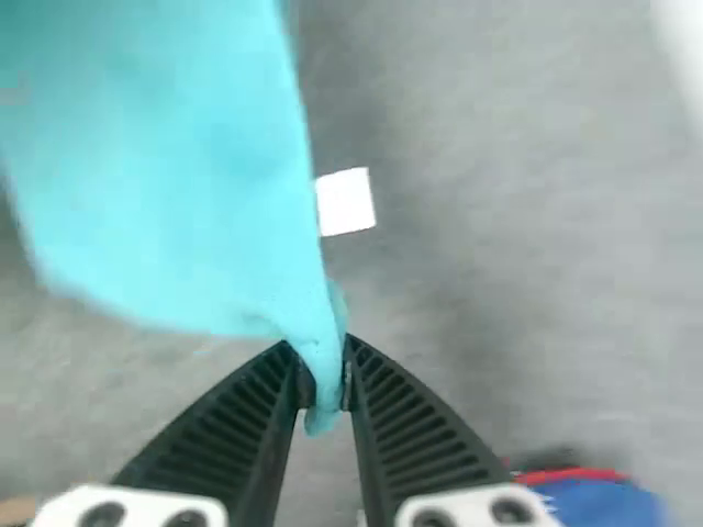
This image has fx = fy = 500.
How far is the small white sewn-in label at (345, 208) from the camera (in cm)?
31.2
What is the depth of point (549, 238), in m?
0.36
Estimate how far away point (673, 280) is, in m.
0.40
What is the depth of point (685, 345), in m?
0.41
